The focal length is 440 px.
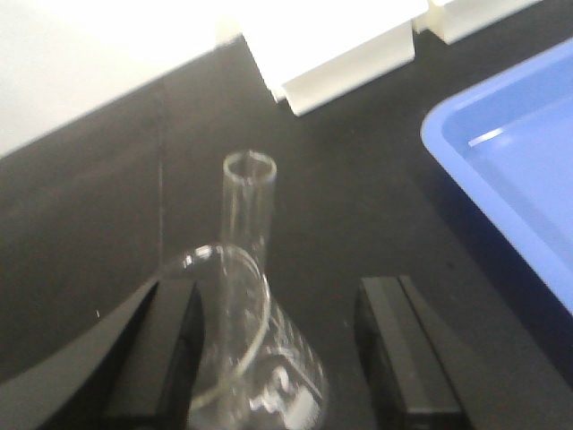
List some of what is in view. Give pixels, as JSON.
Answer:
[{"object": "clear test tube", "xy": [249, 202]}, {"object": "wider clear beaker", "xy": [246, 358]}]

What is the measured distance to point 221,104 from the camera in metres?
0.56

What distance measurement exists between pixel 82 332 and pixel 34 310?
0.09m

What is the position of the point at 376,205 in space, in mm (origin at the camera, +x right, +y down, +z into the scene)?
(75, 7, 335)

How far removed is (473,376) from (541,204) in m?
0.24

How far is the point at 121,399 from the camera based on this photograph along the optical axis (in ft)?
0.25

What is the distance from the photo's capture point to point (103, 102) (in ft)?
2.25

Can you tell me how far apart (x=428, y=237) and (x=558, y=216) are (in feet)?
0.25

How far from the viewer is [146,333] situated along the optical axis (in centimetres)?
9.3

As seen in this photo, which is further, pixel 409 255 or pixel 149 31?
pixel 149 31

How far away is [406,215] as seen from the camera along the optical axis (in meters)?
0.32

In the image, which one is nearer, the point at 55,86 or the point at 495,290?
the point at 495,290

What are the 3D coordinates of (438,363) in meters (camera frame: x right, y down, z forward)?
(0.030, 0.030, 0.082)

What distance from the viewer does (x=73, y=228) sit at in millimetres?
494

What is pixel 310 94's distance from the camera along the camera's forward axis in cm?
44.1

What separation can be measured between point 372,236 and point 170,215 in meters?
0.21

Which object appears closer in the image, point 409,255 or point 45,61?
point 409,255

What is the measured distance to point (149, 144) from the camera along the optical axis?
561mm
